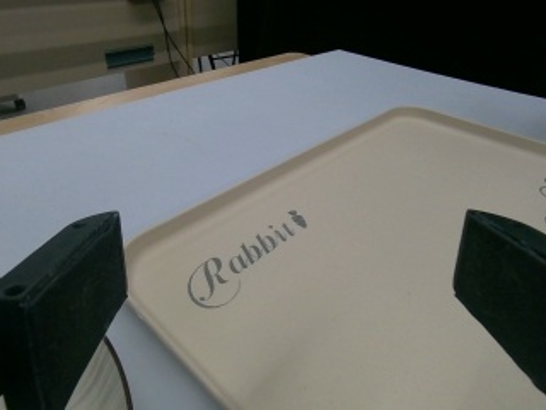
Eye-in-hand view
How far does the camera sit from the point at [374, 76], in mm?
554
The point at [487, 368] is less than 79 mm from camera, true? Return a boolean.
False
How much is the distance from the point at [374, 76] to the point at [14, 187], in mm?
481
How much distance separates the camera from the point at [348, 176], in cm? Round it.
31
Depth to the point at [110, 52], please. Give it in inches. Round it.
52
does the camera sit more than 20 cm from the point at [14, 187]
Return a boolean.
True
